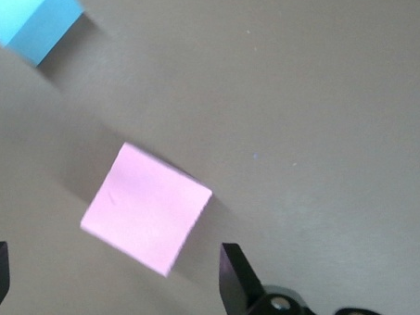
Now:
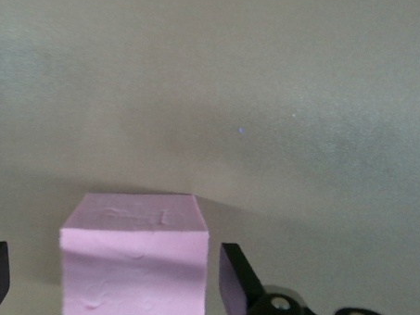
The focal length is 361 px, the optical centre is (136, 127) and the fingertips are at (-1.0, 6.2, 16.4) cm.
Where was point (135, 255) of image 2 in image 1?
[159, 184]
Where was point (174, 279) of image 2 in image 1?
[175, 211]
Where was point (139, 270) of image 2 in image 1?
[157, 194]
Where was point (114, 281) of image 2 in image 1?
[137, 194]
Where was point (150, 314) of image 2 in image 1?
[150, 227]
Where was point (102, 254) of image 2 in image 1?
[140, 173]
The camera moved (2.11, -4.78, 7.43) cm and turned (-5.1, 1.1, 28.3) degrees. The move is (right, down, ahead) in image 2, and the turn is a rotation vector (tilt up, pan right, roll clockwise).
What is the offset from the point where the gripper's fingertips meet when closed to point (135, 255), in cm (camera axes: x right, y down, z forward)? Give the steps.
Same point in image 1: (159, 184)
Lens distortion: small
Without the rotation = (159, 184) rotated by (5.1, -1.1, -28.3) degrees = (168, 137)
Parallax in y = 137 - 255 = -118 px
Pixels from centre = 137 - 127 = 10 px
Depth = (focal length · move down - pixels from centre · move ahead) / parallax = (361 · (-4.78) - 10 · 7.43) / (-118) = (-1725.58 - 74.3) / (-118) = -1799.88 / (-118) = 15.3 cm
Right of the camera = (x - centre x) · depth / focal length = (135 - 136) · 15.3 / 361 = 0.0 cm
Down from the camera = (y - centre y) · depth / focal length = (255 - 127) · 15.3 / 361 = 5.4 cm
From the fingertips = (right, down, depth) - fingertips = (0.0, 5.4, 15.3) - (-1.0, 6.2, 16.4) = (1.0, -0.8, -1.1) cm
Between the fingers? yes
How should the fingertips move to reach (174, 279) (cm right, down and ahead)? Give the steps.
Same point in image 1: (175, 211)
Lens distortion: small
Without the rotation = (175, 211) rotated by (5.1, -1.1, -28.3) degrees = (195, 153)
Parallax in y = 153 - 279 = -126 px
Pixels from centre = 153 - 127 = 26 px
Depth = (focal length · move down - pixels from centre · move ahead) / parallax = (361 · (-4.78) - 26 · 7.43) / (-126) = (-1725.58 - 193.18) / (-126) = -1918.76 / (-126) = 15.2 cm
Right of the camera = (x - centre x) · depth / focal length = (174 - 136) · 15.2 / 361 = 1.6 cm
Down from the camera = (y - centre y) · depth / focal length = (279 - 127) · 15.2 / 361 = 6.4 cm
From the fingertips = (right, down, depth) - fingertips = (1.6, 6.4, 15.2) - (-1.0, 6.2, 16.4) = (2.6, 0.2, -1.2) cm
Between the fingers? maybe
